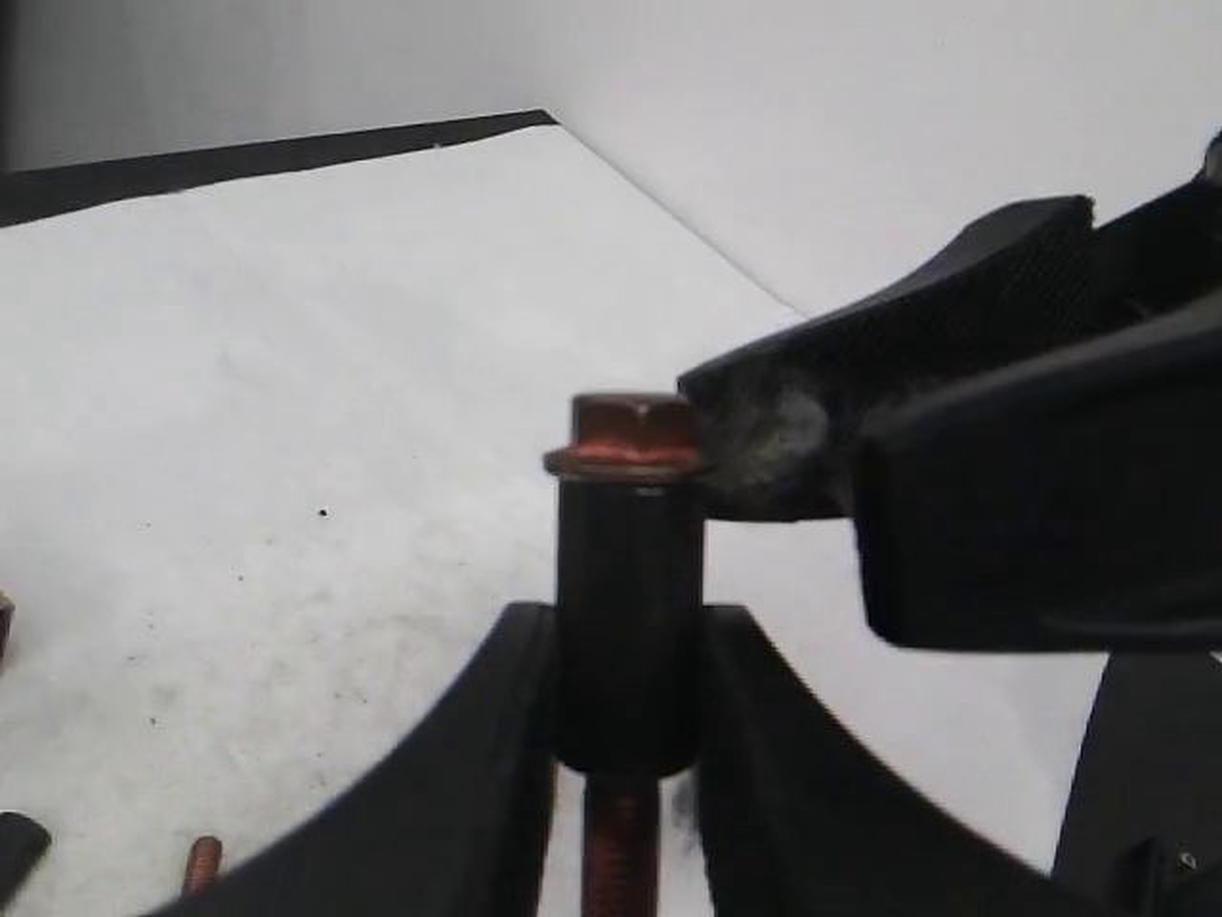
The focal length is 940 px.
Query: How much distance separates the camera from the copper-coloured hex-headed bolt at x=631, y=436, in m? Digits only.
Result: 0.109
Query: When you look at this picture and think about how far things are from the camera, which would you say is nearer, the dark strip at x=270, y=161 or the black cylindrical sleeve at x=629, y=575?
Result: black cylindrical sleeve
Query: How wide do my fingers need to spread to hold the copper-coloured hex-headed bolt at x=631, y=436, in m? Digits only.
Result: 0.015
